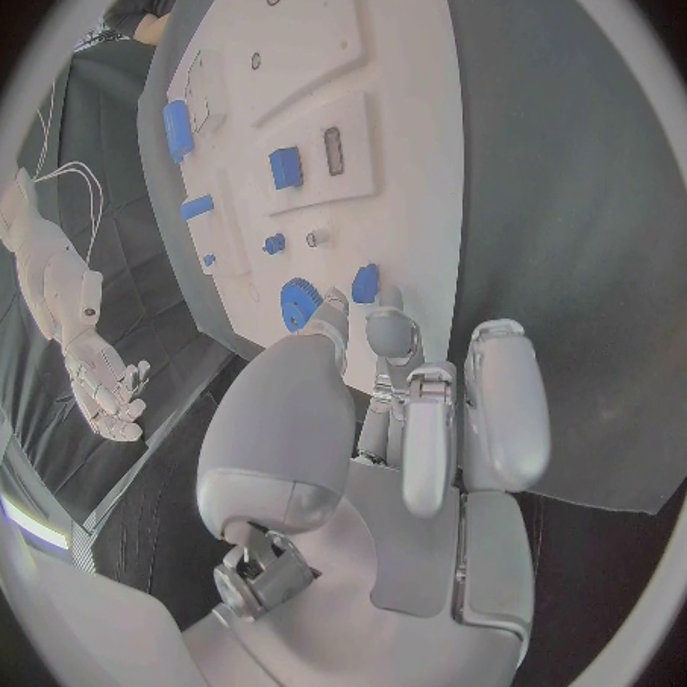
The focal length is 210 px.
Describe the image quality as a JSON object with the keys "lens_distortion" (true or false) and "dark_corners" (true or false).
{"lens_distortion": true, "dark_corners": true}
Depth comparison between the point at (188,401) and the point at (439,181): which is farther?
The point at (188,401)
I want to know how far the small blue peg at (366,281) is from the camera. No need to be exact.
About 13 cm
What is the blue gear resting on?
The blue gear is resting on the white table.
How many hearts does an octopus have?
An octopus has three hearts.
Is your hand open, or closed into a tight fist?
Your hand is open, with the thumb and fingers apart rather than in a tight fist.
